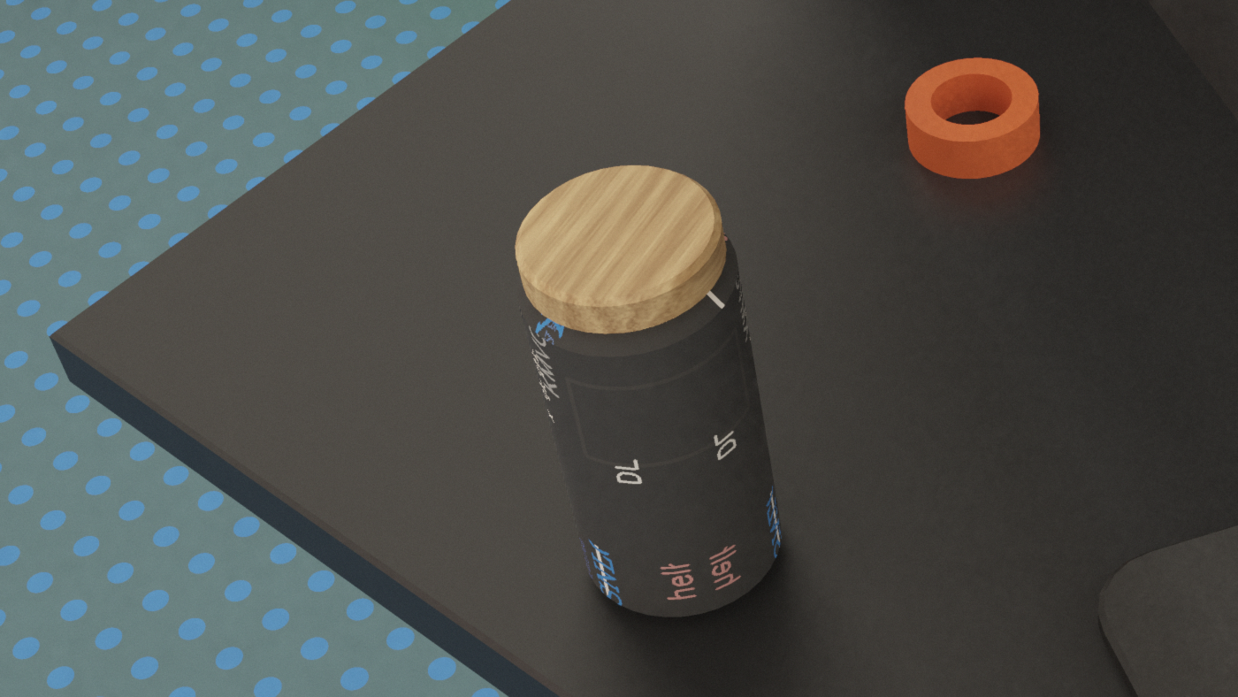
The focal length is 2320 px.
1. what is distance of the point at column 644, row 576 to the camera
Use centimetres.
~75.9 centimetres
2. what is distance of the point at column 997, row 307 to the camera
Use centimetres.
~85.9 centimetres
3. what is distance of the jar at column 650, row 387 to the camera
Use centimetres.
~69.6 centimetres
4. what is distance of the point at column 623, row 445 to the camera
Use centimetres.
~71.4 centimetres
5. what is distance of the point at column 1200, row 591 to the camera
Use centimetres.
~74.0 centimetres
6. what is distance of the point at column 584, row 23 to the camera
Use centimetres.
~102.7 centimetres
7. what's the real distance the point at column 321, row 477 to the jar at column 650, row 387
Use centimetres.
~19.9 centimetres
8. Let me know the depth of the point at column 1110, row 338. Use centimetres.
~83.9 centimetres
